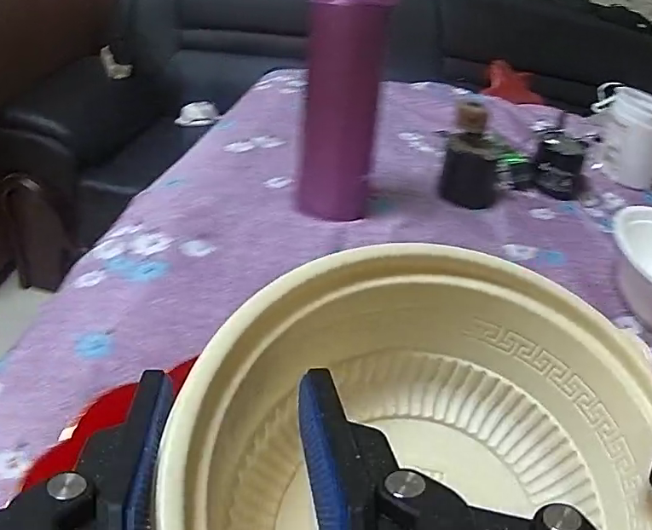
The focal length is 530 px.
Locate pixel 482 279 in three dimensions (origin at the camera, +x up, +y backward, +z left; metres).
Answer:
(-0.004, -0.154, -0.048)

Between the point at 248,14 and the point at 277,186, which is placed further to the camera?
the point at 248,14

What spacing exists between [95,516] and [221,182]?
40.7 centimetres

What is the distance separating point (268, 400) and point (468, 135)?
419 mm

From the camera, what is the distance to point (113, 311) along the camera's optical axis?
307 millimetres

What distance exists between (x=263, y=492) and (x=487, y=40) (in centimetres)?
159.4

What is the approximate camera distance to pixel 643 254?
414 mm

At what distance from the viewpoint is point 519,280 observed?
0.153 m

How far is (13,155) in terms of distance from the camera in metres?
1.174

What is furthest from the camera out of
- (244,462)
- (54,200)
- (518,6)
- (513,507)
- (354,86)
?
(518,6)

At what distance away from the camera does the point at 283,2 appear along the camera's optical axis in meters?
1.448

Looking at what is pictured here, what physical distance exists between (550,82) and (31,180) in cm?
153.1

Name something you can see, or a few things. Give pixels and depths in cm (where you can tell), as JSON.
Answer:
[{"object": "red plate", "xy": [65, 460]}, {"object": "large cream bowl", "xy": [464, 492]}, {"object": "tall purple flask", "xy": [344, 100], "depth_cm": 38.8}, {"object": "white jar", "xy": [638, 147], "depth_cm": 55.0}, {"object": "purple flowered tablecloth", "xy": [208, 254], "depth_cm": 37.0}]

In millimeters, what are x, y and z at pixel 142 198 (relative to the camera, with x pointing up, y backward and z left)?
(56, -423, 155)

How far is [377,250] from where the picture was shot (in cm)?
14.5

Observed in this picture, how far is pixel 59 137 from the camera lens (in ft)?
3.759

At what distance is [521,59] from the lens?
1443 mm
